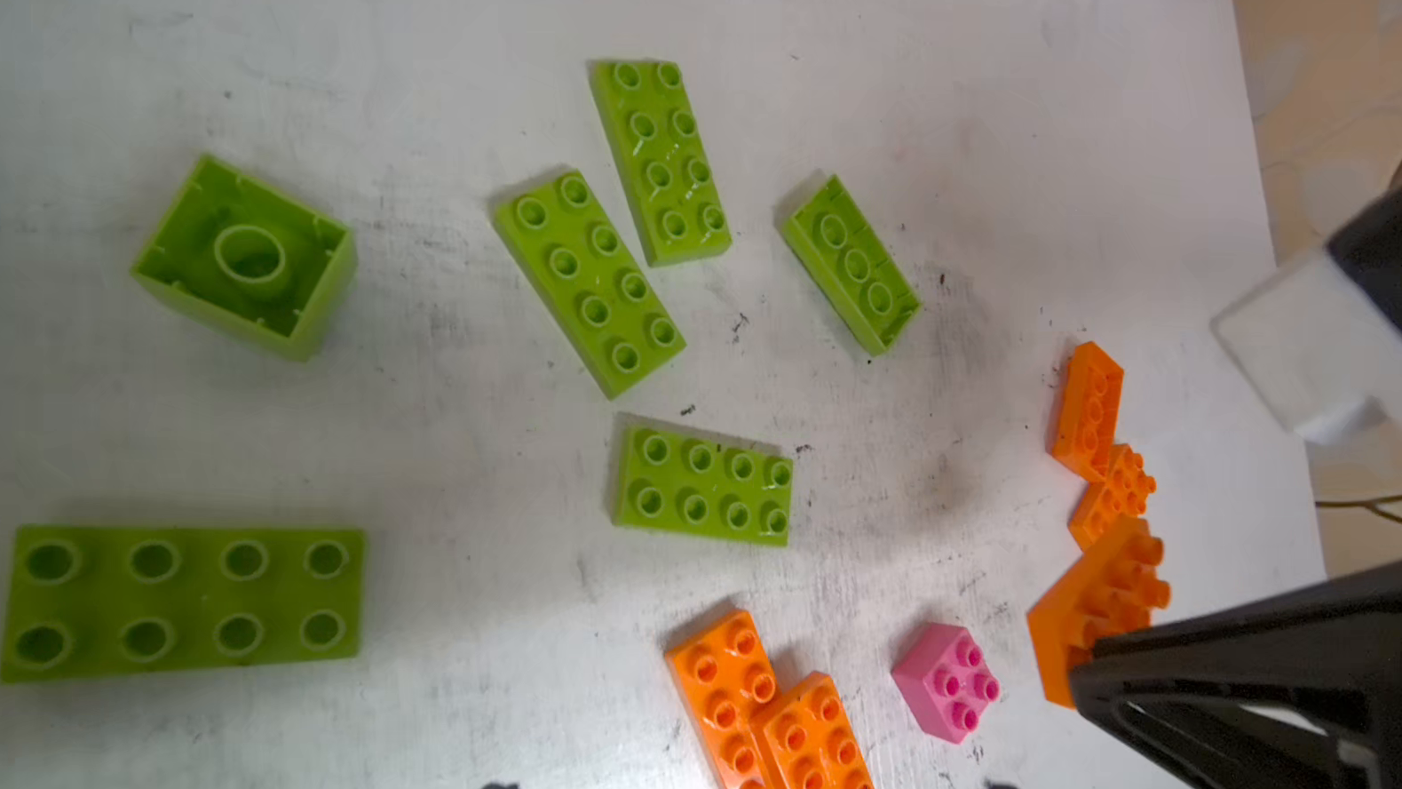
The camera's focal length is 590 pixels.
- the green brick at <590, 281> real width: 3.2 cm.
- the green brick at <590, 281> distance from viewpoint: 19.0 cm.
